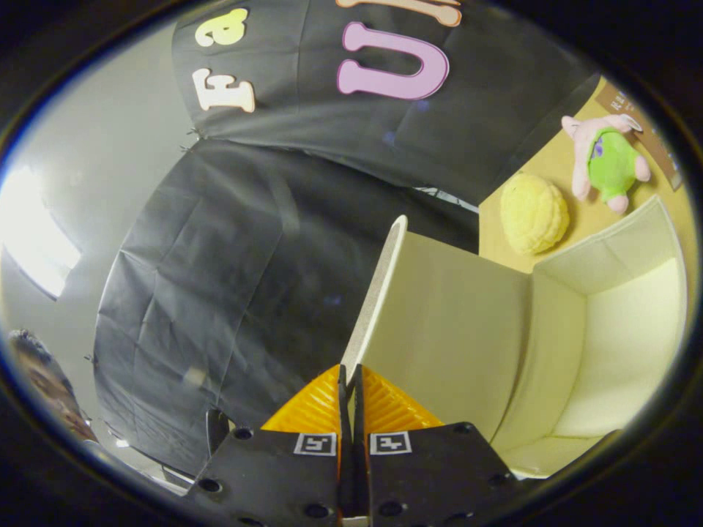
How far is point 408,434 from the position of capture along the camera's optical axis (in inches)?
2.43

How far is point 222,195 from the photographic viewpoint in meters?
0.753

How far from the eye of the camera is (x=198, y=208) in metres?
0.726

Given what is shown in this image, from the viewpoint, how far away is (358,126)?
68.1 centimetres

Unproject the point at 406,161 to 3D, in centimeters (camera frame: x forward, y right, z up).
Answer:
(75.2, 18.8, 40.9)

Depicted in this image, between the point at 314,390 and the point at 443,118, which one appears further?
the point at 443,118

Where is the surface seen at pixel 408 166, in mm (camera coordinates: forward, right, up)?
(771, 199, 395)

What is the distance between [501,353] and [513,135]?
2.307 feet

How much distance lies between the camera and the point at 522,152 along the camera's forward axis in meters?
0.518

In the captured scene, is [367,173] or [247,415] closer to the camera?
[247,415]

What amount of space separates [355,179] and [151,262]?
2.689ft

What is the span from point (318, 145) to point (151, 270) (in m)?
0.804

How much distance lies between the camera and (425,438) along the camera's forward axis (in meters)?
0.058

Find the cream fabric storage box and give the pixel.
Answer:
(619, 344)

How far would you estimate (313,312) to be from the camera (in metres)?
0.641

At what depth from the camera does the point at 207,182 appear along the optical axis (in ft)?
2.529

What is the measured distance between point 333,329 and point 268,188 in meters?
0.585
